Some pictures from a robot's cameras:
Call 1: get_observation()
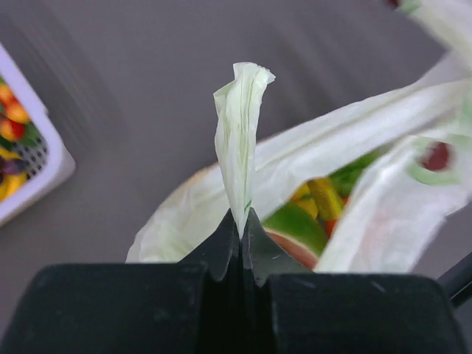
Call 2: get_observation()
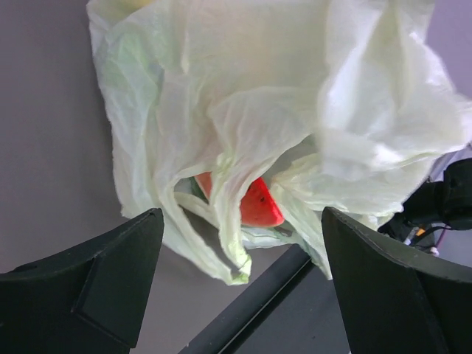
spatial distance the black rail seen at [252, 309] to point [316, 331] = 9.1 centimetres
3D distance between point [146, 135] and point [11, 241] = 13.6 centimetres
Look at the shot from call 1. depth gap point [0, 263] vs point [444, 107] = 17.5 centimetres
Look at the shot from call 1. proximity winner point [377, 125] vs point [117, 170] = point [377, 125]
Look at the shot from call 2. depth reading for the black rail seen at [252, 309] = 32.4 centimetres
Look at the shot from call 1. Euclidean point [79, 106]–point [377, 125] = 37.8 centimetres
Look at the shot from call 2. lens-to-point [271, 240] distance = 30.2 centimetres
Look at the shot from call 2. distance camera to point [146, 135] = 23.0 centimetres
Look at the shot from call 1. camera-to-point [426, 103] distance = 19.5 centimetres
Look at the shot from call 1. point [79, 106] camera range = 39.5 centimetres
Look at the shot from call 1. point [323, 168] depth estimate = 19.6 centimetres
